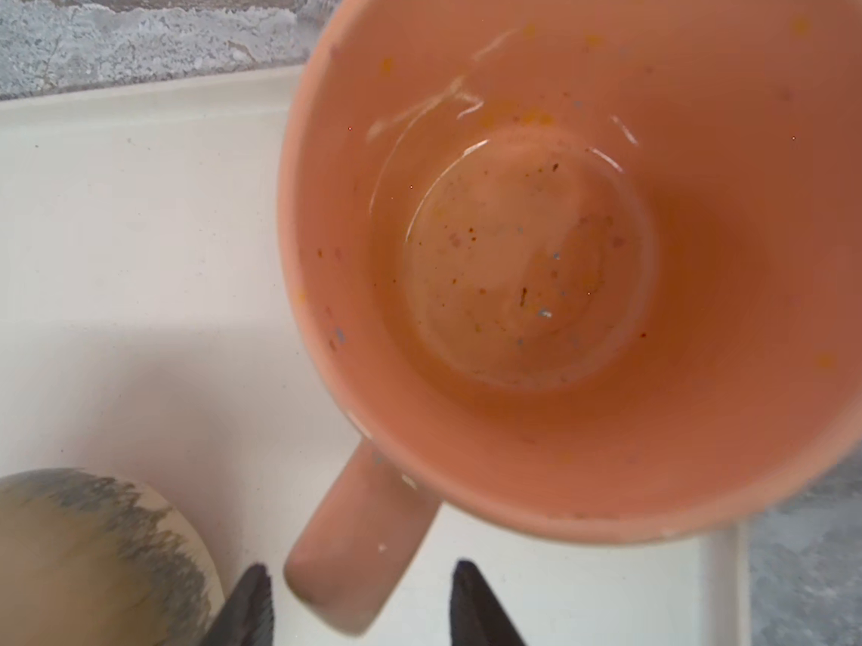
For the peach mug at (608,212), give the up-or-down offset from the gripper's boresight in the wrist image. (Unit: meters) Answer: Up by 0.042 meters
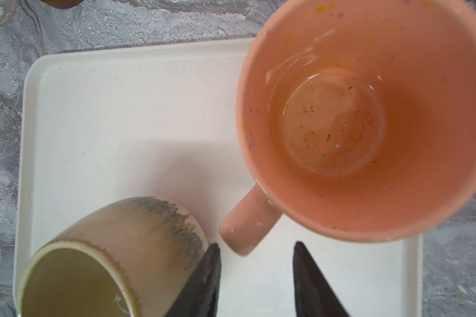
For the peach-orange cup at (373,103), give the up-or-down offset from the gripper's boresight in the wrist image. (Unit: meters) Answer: Up by 0.038 meters
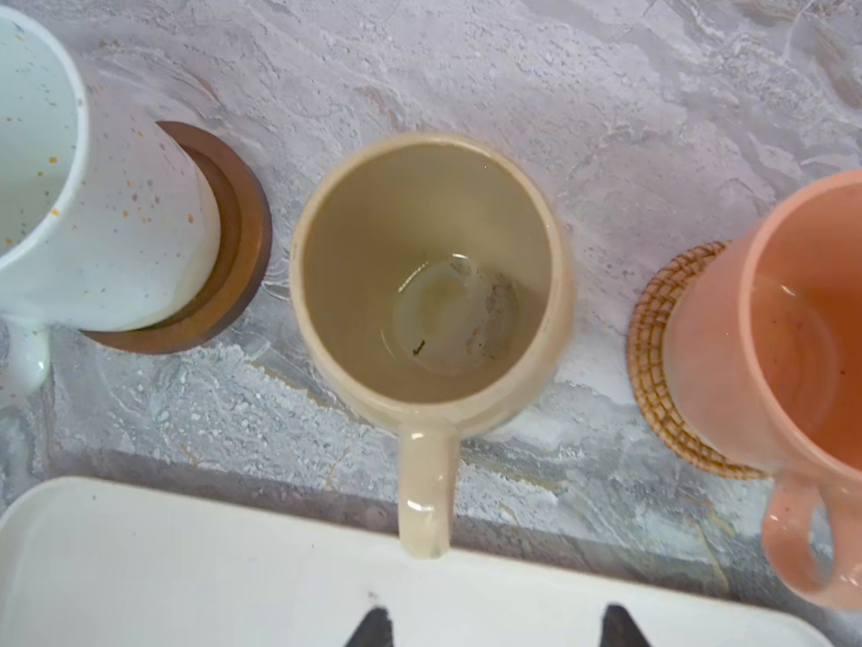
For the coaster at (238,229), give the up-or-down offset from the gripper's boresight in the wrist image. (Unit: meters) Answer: Up by 0.020 meters
